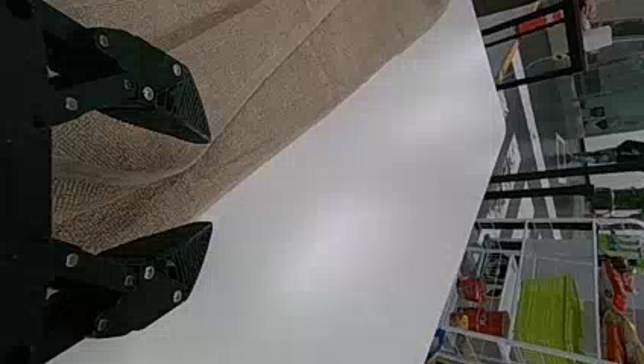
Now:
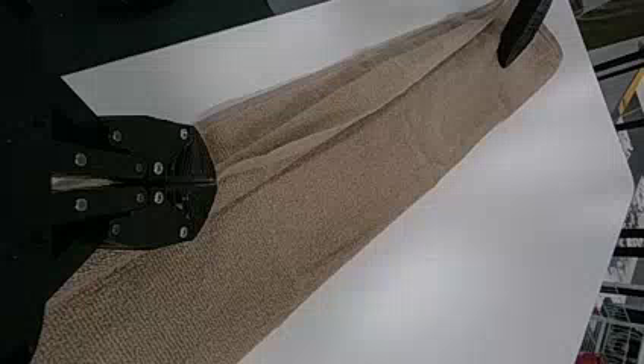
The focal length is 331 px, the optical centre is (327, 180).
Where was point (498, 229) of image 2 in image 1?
[395, 154]
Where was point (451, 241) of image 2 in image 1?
[352, 162]
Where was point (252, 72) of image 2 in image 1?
out of view
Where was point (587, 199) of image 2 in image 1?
[469, 135]
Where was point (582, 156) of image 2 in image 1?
[466, 98]
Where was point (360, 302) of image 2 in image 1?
[263, 213]
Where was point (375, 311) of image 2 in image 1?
[279, 222]
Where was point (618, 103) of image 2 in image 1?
[500, 69]
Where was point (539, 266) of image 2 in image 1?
[430, 189]
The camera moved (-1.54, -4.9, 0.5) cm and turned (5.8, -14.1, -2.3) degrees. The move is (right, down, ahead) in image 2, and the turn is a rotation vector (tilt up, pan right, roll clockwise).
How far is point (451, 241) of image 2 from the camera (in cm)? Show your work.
In image 1: (352, 162)
Lens distortion: small
With the camera's turn undone = (352, 162) rotated by (-5.8, 14.1, 2.3) degrees = (437, 198)
Disparity in y = 198 − 241 = -43 px
Pixels from centre = 198 − 180 = 18 px
Depth = (focal length × move down − pixels from centre × move ahead) ÷ disparity = (331 × (-4.9) − 18 × 0.5) ÷ (-43) = (-1621.9 − 9) ÷ (-43) = -1630.9 ÷ (-43) = 37.9 cm
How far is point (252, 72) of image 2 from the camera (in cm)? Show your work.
In image 1: out of view, so can't triangulate
Depth by eye ≈ 26.0 cm
